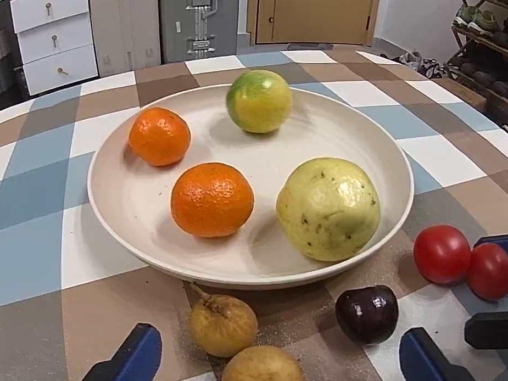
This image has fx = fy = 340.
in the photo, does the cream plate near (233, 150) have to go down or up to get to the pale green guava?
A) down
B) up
A
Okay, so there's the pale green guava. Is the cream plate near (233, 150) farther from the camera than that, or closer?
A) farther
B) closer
A
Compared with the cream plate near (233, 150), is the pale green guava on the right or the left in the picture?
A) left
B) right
B
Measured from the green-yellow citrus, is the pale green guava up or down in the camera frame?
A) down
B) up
A
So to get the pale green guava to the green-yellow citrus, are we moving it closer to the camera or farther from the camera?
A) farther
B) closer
A
